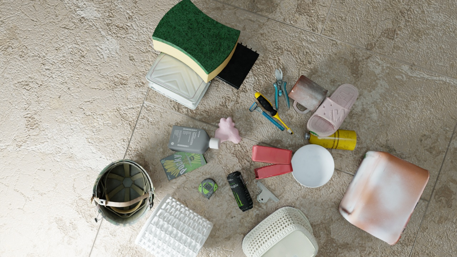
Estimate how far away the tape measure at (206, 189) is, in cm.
116.1
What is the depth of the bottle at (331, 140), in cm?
112.8
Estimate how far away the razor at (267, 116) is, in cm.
116.5
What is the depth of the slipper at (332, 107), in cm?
109.8
